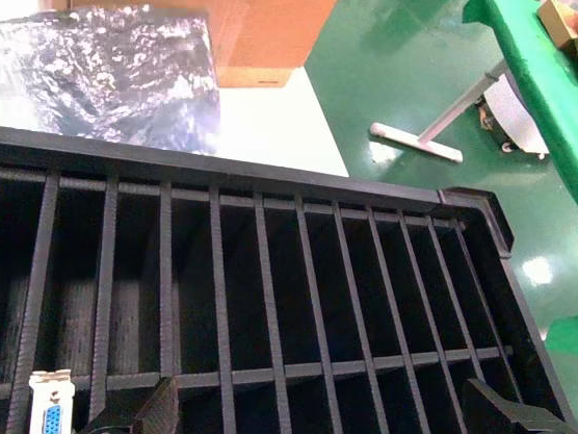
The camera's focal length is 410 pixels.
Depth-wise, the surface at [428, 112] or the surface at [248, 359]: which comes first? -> That would be the surface at [248, 359].
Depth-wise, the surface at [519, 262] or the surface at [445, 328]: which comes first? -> That would be the surface at [445, 328].
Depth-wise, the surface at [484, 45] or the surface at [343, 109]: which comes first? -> That would be the surface at [343, 109].
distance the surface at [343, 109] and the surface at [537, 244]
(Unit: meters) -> Best guess: 1.14 metres.
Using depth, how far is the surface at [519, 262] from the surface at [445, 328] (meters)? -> Estimated: 1.67 metres.
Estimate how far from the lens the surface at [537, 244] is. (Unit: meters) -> The camera is 1.94 metres from the surface at [537, 244].
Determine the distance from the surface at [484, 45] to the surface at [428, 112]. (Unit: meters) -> ~1.21 metres
